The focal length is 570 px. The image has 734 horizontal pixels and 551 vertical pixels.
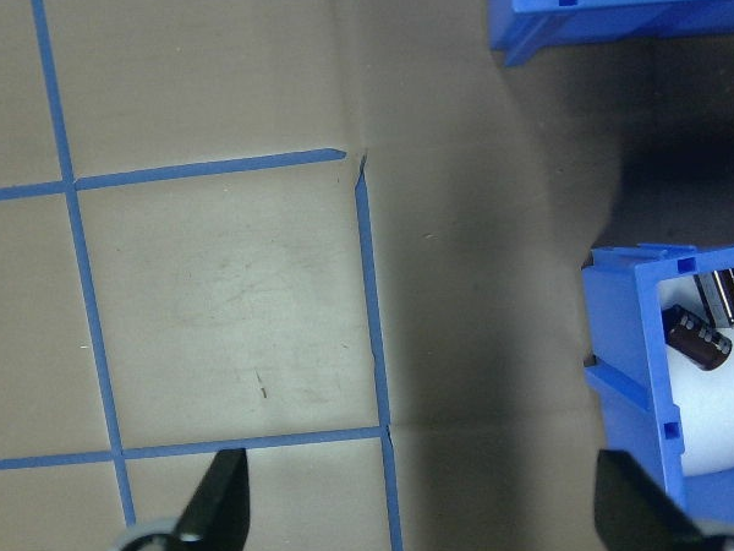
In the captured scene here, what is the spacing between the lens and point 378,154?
45.9 centimetres

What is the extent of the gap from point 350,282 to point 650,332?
229 millimetres

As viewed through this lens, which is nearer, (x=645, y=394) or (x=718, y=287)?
(x=645, y=394)

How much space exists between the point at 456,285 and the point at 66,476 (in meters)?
0.388

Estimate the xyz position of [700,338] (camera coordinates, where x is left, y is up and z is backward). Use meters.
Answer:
(-0.261, -0.049, -0.443)

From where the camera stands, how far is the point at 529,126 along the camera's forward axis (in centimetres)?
45.2

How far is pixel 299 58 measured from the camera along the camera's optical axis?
45.1cm

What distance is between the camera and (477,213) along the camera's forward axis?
1.516ft

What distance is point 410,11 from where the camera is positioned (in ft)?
1.455

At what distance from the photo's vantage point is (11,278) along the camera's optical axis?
1.589ft

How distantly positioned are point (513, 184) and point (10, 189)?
16.46 inches

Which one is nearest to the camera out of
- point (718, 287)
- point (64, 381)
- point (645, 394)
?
point (645, 394)

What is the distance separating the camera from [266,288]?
1.564ft

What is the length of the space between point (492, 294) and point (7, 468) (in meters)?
0.459

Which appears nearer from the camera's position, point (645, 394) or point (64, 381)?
point (645, 394)

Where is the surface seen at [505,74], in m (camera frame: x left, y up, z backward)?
(-0.109, 0.158, -0.447)

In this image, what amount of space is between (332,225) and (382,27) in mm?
160

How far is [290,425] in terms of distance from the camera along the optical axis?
1.613 feet

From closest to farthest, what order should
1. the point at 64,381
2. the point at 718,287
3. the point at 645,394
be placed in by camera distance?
1. the point at 645,394
2. the point at 718,287
3. the point at 64,381

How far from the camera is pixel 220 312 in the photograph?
1.578ft

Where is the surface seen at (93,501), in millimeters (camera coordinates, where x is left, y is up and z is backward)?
(248, -205, -509)

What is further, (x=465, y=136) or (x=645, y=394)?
(x=465, y=136)

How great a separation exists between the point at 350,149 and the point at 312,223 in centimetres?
6.7
